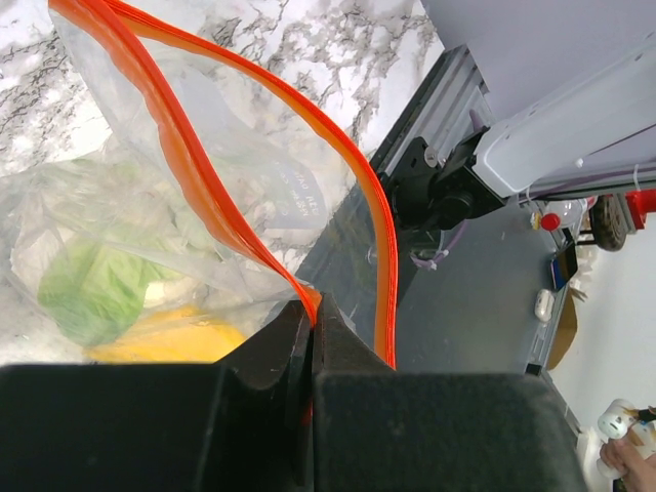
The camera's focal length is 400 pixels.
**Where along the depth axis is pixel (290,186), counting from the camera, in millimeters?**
approximately 418 mm

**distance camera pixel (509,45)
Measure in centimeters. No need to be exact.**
approximately 61 cm

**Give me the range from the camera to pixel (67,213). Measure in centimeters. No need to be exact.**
approximately 28 cm

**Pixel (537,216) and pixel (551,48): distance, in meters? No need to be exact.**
approximately 0.32 m

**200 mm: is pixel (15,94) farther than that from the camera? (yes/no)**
yes

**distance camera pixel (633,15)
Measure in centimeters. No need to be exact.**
approximately 51 cm

